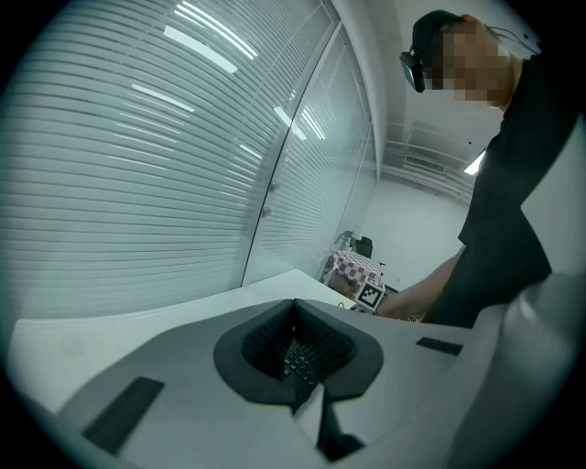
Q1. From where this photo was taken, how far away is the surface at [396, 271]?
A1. The image puts the surface at [396, 271] at a depth of 3.457 m.

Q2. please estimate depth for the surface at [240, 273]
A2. The surface at [240, 273] appears at a camera distance of 0.546 m.

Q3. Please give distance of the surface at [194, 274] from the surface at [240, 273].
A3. The distance from the surface at [194, 274] to the surface at [240, 273] is 0.195 m.

